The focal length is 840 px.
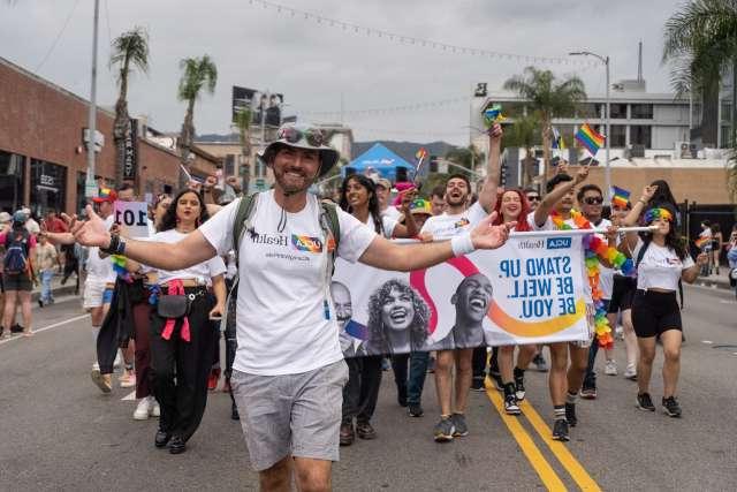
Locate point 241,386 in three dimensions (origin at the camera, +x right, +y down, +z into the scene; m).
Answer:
(-0.56, 0.62, 3.70)

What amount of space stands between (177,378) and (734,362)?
7423 millimetres

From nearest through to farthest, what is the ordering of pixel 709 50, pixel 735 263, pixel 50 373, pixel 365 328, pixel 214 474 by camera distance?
pixel 214 474 < pixel 365 328 < pixel 50 373 < pixel 735 263 < pixel 709 50

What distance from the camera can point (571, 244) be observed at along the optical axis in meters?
7.17

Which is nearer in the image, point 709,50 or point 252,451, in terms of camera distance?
point 252,451

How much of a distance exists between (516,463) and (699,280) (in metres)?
25.2

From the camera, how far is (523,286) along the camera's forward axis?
725 centimetres

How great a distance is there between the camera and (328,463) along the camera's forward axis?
3.58 metres

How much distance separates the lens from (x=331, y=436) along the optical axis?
3.62 meters

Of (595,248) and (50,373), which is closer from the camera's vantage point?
(595,248)

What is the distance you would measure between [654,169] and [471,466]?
57.2 m

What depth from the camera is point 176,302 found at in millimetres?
6223

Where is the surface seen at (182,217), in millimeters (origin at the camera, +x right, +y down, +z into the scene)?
(-1430, -221, 6434)

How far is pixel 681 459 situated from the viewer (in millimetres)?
5906

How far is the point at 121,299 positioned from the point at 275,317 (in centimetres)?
399

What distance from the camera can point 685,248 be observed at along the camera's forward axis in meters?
7.38

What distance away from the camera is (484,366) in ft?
29.2

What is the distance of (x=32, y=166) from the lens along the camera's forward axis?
26.5m

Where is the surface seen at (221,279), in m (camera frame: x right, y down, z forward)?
(-1.14, 0.26, 6.52)

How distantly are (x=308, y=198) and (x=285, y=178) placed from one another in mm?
219

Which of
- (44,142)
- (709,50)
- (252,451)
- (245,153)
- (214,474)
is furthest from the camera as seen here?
(245,153)

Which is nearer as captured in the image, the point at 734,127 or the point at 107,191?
the point at 107,191

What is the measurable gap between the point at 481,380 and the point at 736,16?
55.3ft
